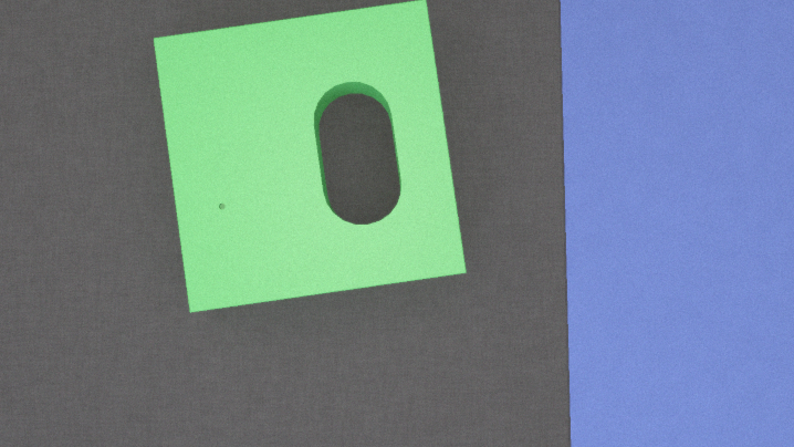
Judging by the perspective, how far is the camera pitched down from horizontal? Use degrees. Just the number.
88
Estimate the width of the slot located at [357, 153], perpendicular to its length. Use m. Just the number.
0.05
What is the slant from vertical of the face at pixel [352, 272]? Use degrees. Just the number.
90
